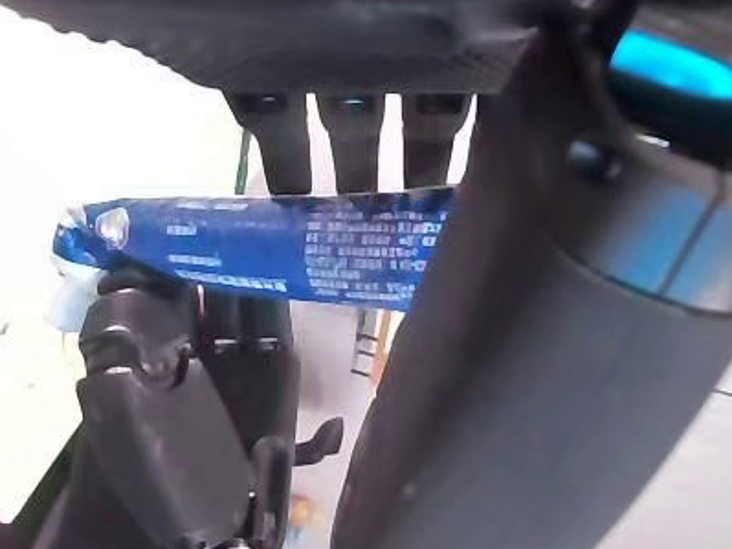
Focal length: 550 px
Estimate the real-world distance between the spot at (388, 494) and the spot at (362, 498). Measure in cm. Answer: about 0.8 cm
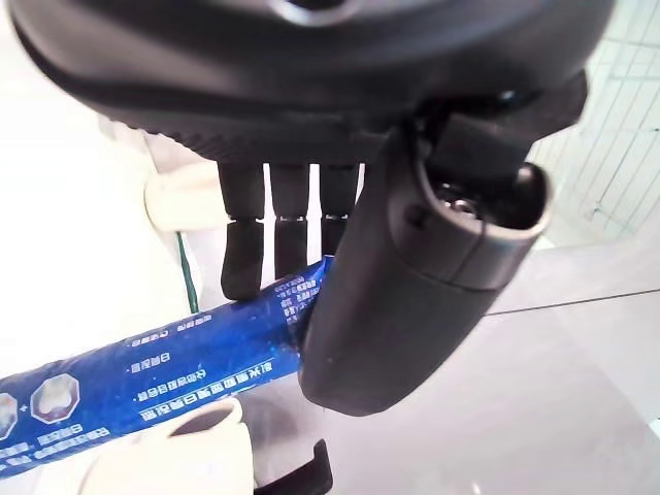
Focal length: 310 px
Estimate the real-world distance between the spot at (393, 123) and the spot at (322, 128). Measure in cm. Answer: about 1.2 cm
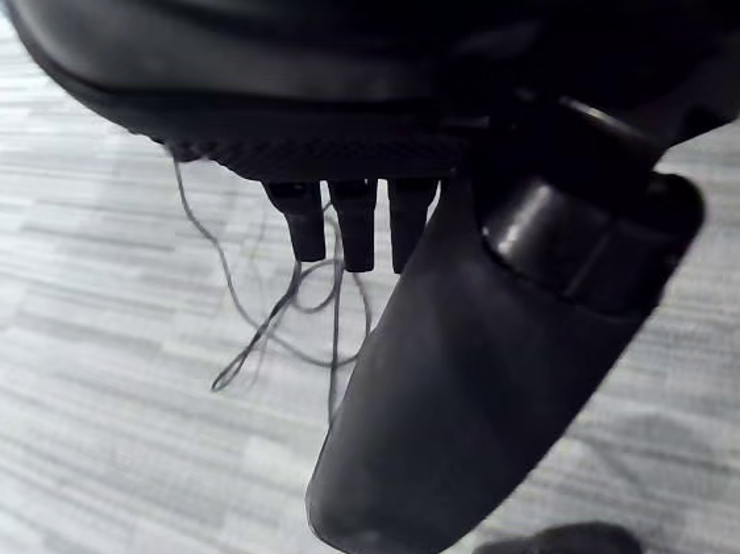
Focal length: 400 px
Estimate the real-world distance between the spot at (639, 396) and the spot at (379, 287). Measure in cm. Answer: about 42.2 cm
